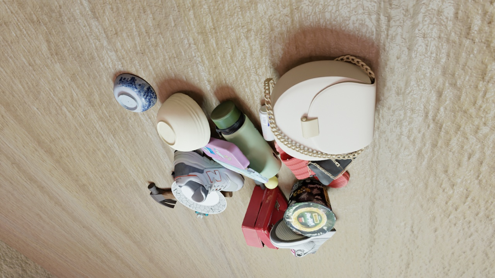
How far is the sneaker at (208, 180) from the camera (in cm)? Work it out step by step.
Edges: (174, 153), (242, 187)
Actual span across the line of sight ≈ 21.8 cm
Span in the image = √((242 - 174)² + (187 - 153)²) = 76 px
Focal length ≈ 350 px
Distance from the camera = focal length × actual span / span in the image = 350 × 21.8 / 76 = 100.4 cm
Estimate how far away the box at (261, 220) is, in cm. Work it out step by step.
Edges: (277, 186), (262, 247)
Actual span across the line of sight ≈ 18.9 cm
Span in the image = √((277 - 262)² + (247 - 186)²) = 63 px
Distance from the camera = focal length × actual span / span in the image = 350 × 18.9 / 63 = 105.0 cm
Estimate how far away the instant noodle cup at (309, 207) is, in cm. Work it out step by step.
Edges: (309, 178), (309, 236)
Actual span across the line of sight ≈ 16.2 cm
Span in the image = 236 - 178 = 58 px
Distance from the camera = focal length × actual span / span in the image = 350 × 16.2 / 58 = 97.8 cm
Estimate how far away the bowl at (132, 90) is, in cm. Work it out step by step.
Edges: (113, 93), (156, 93)
Actual span across the line of sight ≈ 10.7 cm
Span in the image = 156 - 113 = 43 px
Distance from the camera = focal length × actual span / span in the image = 350 × 10.7 / 43 = 87.1 cm
